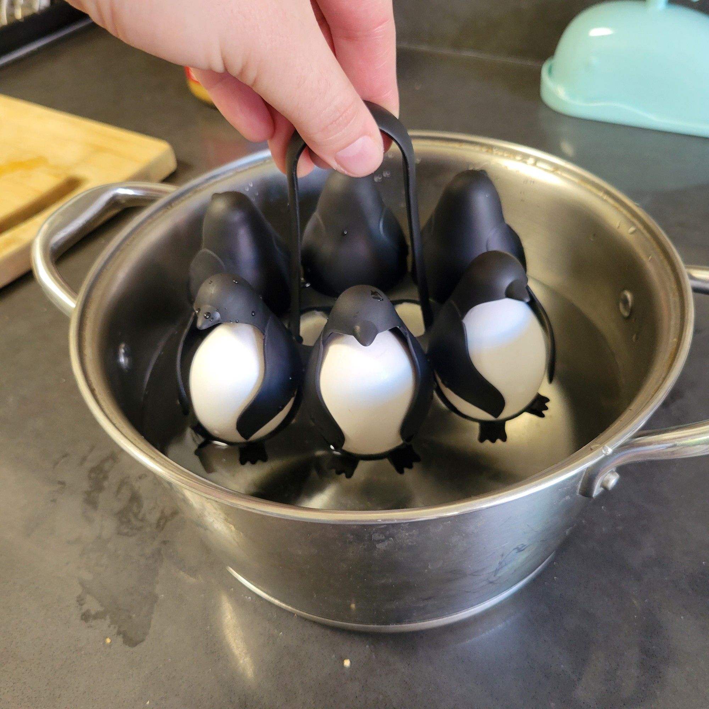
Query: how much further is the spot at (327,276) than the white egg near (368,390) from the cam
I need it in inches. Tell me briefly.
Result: It's 3.3 in deeper.
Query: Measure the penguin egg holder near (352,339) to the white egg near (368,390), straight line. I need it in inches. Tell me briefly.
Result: Straight line: 0.8 in.
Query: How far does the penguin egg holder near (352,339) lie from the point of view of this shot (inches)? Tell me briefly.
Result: Estimated at 14.7 in.
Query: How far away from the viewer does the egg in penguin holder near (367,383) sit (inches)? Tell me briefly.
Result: Roughly 14.6 in.
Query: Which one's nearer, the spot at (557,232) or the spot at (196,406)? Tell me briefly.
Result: Should be the spot at (196,406).
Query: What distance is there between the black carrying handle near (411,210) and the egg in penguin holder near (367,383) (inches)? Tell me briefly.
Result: The distance is about 3.4 in.
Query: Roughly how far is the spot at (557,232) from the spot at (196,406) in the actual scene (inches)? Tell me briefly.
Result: roughly 8.1 in
